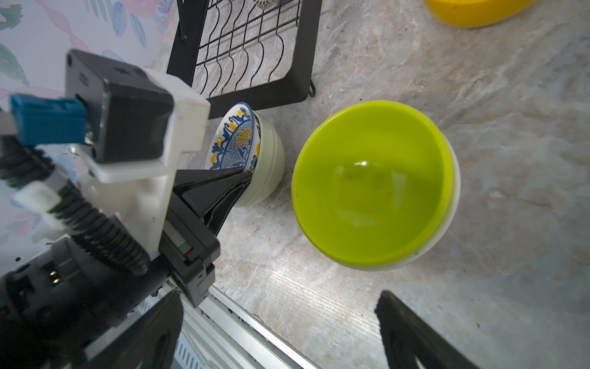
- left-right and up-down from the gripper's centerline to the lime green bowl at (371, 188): 81 mm to the right, then 0 mm up
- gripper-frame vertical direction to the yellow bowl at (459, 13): up
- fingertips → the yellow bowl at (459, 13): 249 mm
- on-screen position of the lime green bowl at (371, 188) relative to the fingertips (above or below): above
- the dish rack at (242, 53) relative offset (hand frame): 77 mm to the left, then 120 mm up, then 388 mm forward
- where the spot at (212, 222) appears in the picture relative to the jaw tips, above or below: above
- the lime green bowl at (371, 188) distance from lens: 189 mm
